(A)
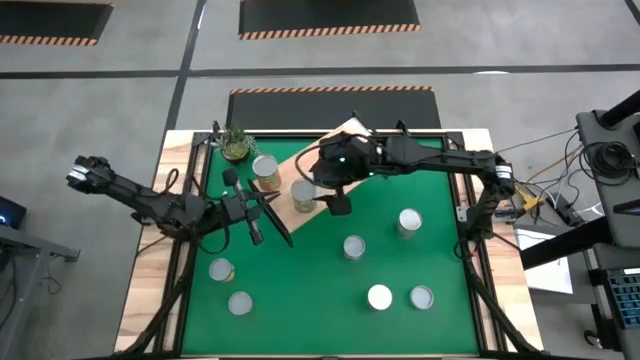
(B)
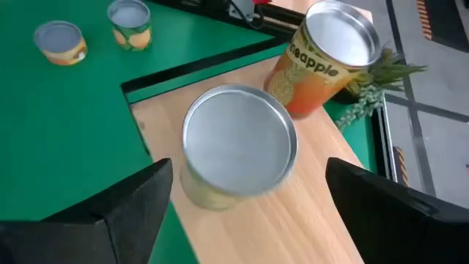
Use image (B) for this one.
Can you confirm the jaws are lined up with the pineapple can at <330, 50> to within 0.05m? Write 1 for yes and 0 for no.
0
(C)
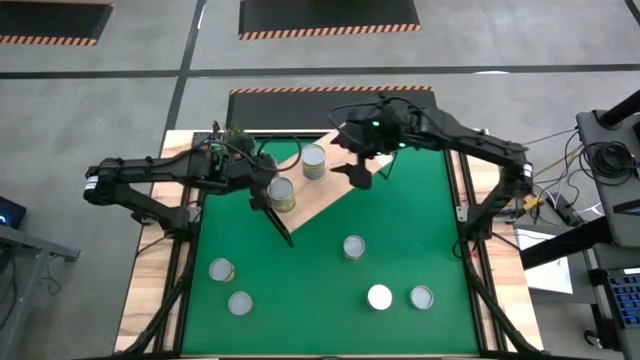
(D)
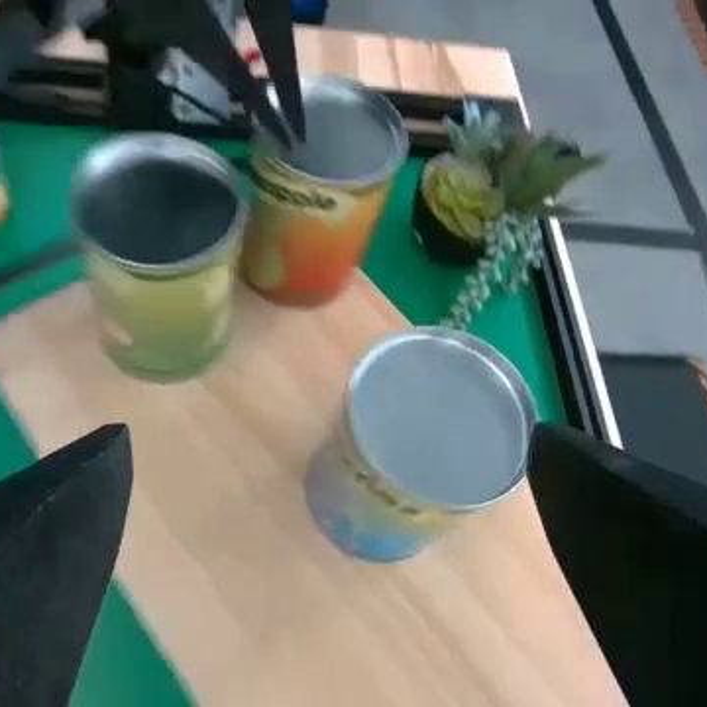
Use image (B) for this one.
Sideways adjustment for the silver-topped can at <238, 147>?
left by 0.008m
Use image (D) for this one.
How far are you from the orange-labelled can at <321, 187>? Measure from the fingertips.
approx. 0.183m
